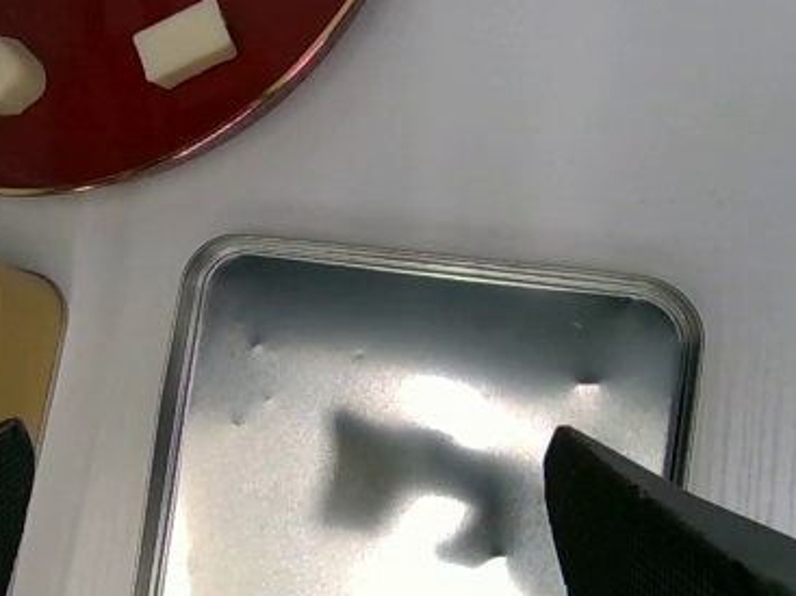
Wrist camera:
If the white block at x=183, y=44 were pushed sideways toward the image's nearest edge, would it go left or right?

Left

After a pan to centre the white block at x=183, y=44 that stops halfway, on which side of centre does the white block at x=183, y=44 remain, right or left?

Left

